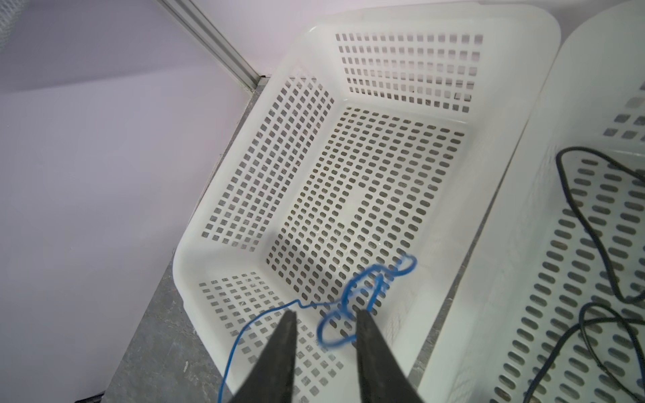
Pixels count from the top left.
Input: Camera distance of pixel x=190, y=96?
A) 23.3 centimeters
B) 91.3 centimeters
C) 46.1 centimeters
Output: C) 46.1 centimeters
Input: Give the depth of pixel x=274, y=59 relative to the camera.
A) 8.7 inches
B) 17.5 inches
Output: B) 17.5 inches
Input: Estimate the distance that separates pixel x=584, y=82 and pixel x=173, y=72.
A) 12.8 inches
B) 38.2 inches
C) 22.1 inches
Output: C) 22.1 inches
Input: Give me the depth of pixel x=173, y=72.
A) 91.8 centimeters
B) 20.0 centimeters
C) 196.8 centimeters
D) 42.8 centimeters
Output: D) 42.8 centimeters
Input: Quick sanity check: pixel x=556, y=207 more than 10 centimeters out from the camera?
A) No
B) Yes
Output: B) Yes
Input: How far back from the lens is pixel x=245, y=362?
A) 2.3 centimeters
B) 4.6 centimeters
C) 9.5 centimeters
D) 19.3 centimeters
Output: D) 19.3 centimeters
